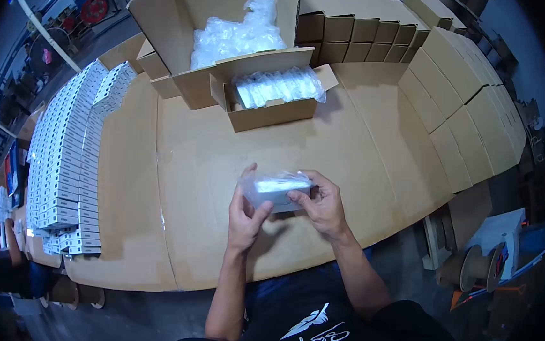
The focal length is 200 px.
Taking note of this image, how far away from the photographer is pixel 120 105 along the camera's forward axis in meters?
0.544

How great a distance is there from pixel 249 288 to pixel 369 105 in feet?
2.066

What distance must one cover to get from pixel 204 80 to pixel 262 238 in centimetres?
38.8

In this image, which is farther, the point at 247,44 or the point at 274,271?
the point at 247,44

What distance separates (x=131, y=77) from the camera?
0.562 m

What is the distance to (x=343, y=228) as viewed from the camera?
314mm

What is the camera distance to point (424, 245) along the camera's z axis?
106.3 cm

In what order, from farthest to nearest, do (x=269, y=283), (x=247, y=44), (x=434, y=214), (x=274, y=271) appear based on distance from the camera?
(x=434, y=214) > (x=247, y=44) > (x=269, y=283) > (x=274, y=271)

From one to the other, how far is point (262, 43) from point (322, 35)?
18.1 cm

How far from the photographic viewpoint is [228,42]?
474 mm

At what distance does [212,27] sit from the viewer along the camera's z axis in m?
0.498

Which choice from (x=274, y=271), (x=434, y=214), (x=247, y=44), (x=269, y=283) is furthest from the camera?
(x=434, y=214)

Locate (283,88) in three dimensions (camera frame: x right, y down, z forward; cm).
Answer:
(2.6, -18.8, 42.7)

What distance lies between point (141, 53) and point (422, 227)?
68.12 inches

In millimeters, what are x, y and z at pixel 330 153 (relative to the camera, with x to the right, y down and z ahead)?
(147, -43, 484)

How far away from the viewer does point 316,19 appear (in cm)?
39.5

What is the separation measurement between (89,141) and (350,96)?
884mm

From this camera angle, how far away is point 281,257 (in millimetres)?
408

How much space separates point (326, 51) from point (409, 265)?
1.500 meters

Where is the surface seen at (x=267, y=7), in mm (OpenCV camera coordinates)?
(-9, -499, 449)

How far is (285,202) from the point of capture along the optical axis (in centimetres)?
35.5

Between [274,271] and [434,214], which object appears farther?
[434,214]
